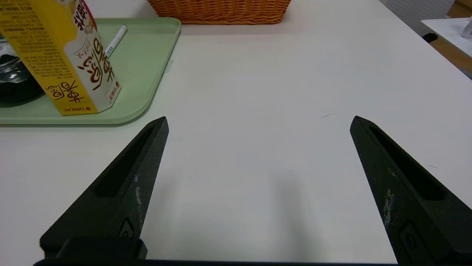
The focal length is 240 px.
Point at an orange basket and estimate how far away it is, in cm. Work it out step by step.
Position in the image: (253, 12)
Edge pixels: (156, 12), (285, 12)
Size in pixels = 285 - 156 = 129 px
Actual size ≈ 23.2 cm
Depth = focal length × actual size / size in pixels = 240 × 23.2 / 129 = 43.2 cm
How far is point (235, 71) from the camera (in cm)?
32.9
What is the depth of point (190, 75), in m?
0.322
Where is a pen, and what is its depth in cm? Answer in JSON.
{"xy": [123, 29], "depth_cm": 40.8}
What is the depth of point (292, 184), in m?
0.201
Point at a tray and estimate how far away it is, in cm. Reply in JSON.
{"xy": [140, 56], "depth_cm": 35.6}
